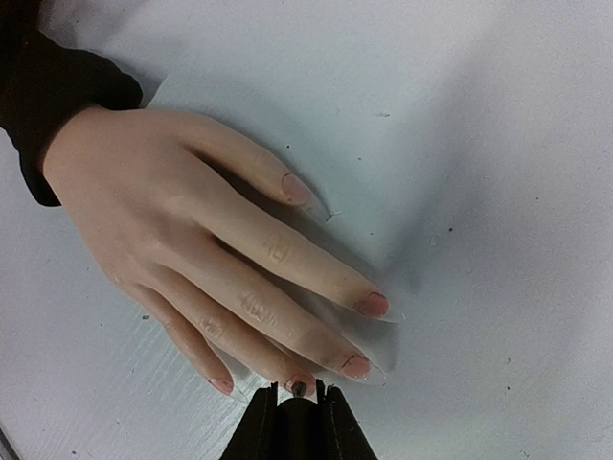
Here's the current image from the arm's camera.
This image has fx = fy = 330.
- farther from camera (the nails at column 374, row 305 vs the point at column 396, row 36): point at column 396, row 36
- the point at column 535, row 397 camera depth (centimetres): 10.8
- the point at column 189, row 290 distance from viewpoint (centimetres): 12.1
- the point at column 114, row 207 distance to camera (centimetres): 12.2
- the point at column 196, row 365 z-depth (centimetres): 12.7
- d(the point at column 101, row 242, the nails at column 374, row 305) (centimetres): 11.6
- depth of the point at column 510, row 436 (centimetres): 10.8
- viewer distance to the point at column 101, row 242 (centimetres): 12.7
